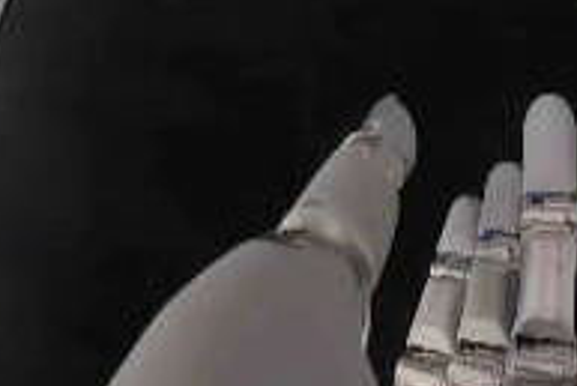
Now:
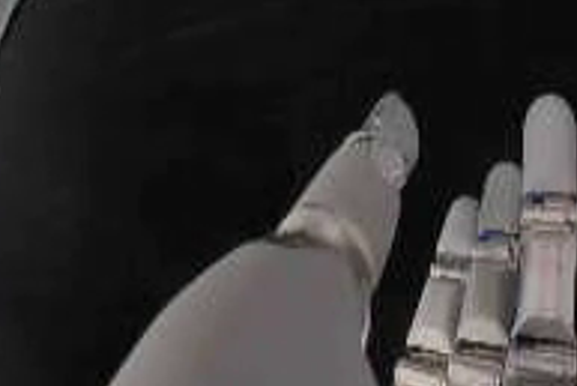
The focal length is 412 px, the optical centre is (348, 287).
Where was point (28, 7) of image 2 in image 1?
out of view
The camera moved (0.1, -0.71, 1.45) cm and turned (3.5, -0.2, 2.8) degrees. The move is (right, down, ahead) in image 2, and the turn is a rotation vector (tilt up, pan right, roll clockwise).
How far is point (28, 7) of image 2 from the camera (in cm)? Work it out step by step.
Same point in image 1: out of view, so can't triangulate
Depth by eye ≈ 105.6 cm
